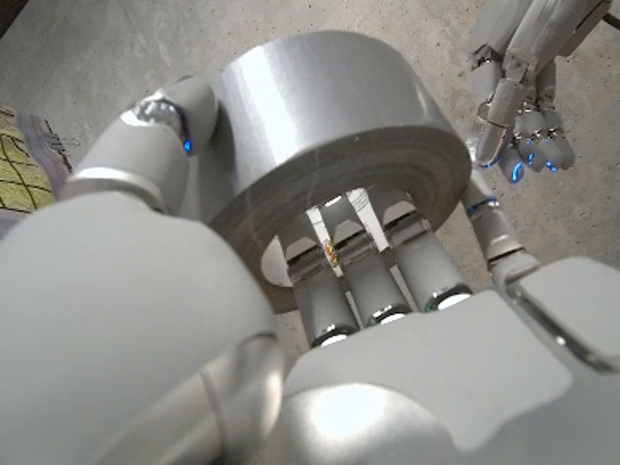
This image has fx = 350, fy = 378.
Tell me the distance from the camera to point 15,37.
1. 65.3 centimetres
2. 228.0 centimetres
3. 122.0 centimetres
4. 34.9 centimetres
3
How far does point 426,5 sit from point 587,148?
1. 41.0 centimetres
2. 74.3 centimetres
1
How far does point 426,5 lie from the point of view of this shot?
1. 70.4 centimetres
2. 45.9 centimetres
1
Let me know the depth of point 587,148.
1. 200.7 centimetres
2. 59.6 centimetres
3. 368.1 centimetres
4. 109.4 centimetres
2
Given point 144,13 and point 466,107, return the one farther from the camera.
1. point 466,107
2. point 144,13
2
How far is point 99,8 from me, looking through this camera?
1. 106.7 centimetres
2. 67.1 centimetres
3. 169.9 centimetres
4. 42.1 centimetres
1
Could you tell me how far apart point 177,42 and point 144,13 really are?
1. 6.8 centimetres
2. 9.8 centimetres
3. 14.1 centimetres
4. 20.3 centimetres
3
